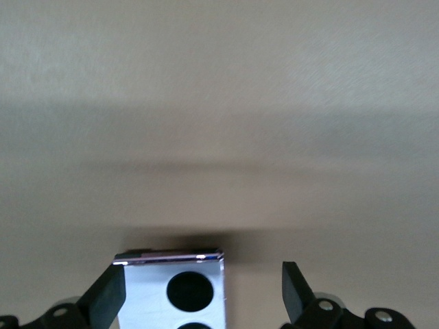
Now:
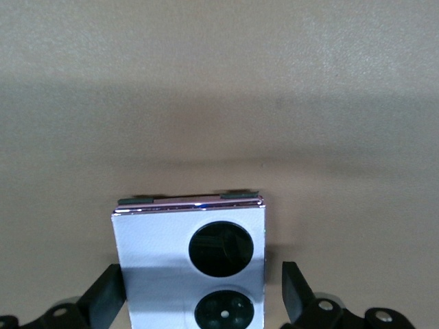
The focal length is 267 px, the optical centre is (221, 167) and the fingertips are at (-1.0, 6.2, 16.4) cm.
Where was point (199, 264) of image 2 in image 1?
[174, 301]
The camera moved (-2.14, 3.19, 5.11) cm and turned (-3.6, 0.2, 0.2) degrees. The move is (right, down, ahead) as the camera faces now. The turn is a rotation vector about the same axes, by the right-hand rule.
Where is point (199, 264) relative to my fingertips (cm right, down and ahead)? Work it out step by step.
Same point in image 1: (174, 301)
Lens distortion: small
Without the rotation = (174, 301) rotated by (3.6, -0.2, -0.2) degrees = (175, 281)
Parallax in x = 175 − 199 = -24 px
Pixels from centre = 175 − 221 = -46 px
Depth = (focal length × move right − pixels from centre × move ahead) ÷ parallax = (267 × (-2.14) − (-46) × 5.11) ÷ (-24) = (-571.38 − (-235.06)) ÷ (-24) = -336.32 ÷ (-24) = 14.0 cm
Right of the camera = (x − centre x) × depth ÷ focal length = (199 − 221) × 14.0 ÷ 267 = -1.2 cm
Down from the camera = (y − centre y) × depth ÷ focal length = (264 − 167) × 14.0 ÷ 267 = 5.1 cm
From the fingertips = (right, down, depth) − fingertips = (-1.2, 5.1, 14.0) − (-1.0, 6.2, 16.4) = (-0.2, -1.1, -2.4) cm
Between the fingers? maybe
